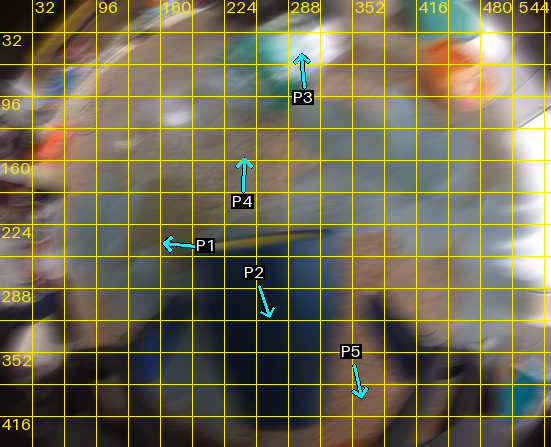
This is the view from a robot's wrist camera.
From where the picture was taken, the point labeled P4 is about 14.8 centimetres away.
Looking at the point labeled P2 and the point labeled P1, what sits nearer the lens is the point labeled P2.
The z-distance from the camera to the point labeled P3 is 9.3 centimetres.
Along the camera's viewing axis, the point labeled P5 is 12.9 centimetres out.
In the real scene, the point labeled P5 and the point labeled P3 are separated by 25.3 centimetres, point to point.
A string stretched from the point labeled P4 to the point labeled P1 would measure 9.3 centimetres.
